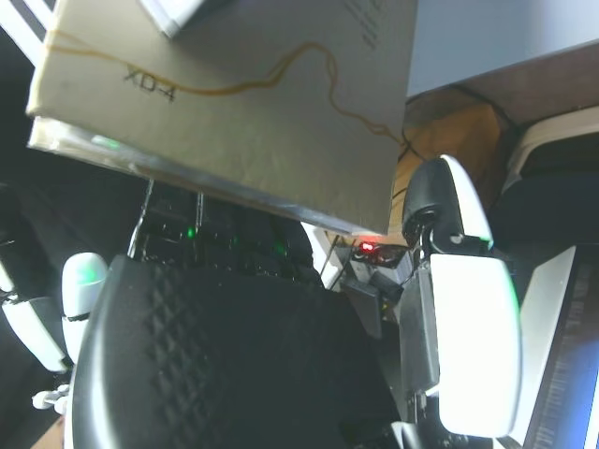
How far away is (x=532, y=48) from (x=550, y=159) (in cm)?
41.6

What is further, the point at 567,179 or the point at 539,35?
the point at 567,179

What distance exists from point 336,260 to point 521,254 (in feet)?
1.43

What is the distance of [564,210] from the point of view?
571 mm

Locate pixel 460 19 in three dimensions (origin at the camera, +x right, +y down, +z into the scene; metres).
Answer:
(0.138, -0.207, 0.275)

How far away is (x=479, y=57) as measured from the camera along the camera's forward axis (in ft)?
0.91

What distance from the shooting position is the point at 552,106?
1.970 feet

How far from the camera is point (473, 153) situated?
619 millimetres

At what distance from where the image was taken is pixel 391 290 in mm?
505

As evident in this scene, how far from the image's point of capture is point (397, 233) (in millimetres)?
508

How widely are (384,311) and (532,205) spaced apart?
14.49 inches

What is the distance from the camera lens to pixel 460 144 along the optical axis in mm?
604

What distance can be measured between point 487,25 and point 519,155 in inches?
17.20

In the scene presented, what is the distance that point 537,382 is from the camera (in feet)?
1.47

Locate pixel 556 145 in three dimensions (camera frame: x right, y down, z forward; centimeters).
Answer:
(46.6, -19.2, 57.0)

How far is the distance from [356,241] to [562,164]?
39.2 centimetres

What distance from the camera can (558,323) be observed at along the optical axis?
1.621 ft

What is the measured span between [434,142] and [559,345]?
42.9 cm

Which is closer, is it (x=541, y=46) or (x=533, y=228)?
(x=541, y=46)

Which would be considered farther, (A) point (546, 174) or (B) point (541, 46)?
(A) point (546, 174)

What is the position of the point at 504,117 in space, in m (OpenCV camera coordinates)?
(0.424, -0.281, 0.660)
